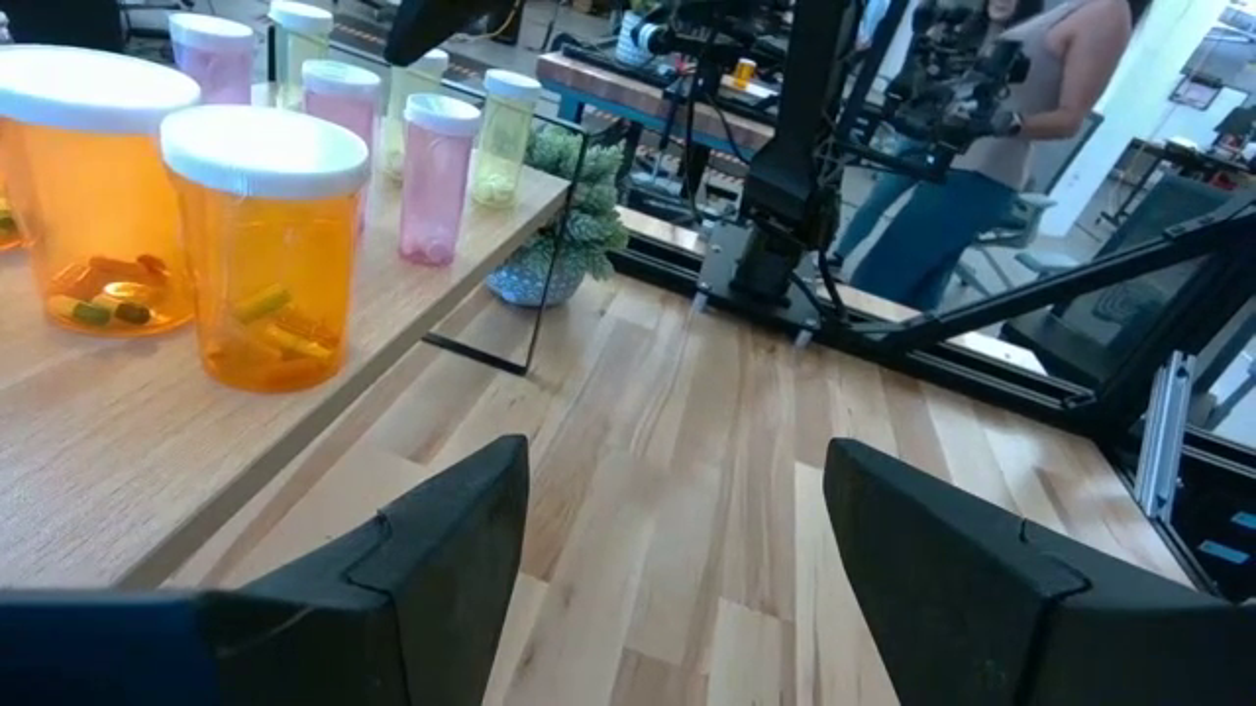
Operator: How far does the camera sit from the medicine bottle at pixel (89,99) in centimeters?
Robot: 14.5 cm
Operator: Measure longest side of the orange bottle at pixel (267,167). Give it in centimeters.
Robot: 7.6 cm
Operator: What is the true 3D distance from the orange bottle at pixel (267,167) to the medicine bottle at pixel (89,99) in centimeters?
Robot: 4.7 cm
